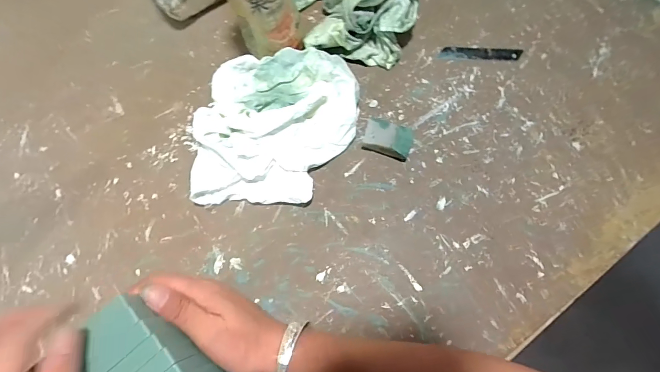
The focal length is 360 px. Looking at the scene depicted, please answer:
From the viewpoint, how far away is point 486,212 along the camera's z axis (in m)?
0.386

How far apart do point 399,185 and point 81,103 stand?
41.6 cm

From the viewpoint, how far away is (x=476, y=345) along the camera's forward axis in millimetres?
347

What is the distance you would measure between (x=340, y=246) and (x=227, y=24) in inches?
13.14

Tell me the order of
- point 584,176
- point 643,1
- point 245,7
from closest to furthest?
point 245,7 → point 584,176 → point 643,1

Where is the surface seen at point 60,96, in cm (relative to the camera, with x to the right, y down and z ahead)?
(-35.0, -11.5, 46.3)

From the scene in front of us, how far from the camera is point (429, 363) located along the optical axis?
0.917 ft

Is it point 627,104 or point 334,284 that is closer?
point 334,284

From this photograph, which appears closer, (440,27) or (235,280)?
(235,280)

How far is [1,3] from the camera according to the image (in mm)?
514

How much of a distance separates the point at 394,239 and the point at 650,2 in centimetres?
45.5

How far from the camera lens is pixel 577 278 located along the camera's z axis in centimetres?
36.1

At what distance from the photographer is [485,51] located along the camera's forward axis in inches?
17.61

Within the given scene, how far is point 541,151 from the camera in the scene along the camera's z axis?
406mm

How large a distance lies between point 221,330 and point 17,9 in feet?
1.875

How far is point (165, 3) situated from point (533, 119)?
1.516ft

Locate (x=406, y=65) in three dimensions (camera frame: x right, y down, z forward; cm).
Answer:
(9.6, -15.0, 44.8)

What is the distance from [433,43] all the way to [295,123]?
21.0 centimetres

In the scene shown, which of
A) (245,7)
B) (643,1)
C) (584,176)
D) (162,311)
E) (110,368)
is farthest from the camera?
(643,1)

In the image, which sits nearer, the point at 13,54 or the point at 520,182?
the point at 520,182

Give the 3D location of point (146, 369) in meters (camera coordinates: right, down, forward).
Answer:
(-0.117, 0.117, 0.227)

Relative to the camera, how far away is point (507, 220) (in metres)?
0.382

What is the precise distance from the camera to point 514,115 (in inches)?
16.60
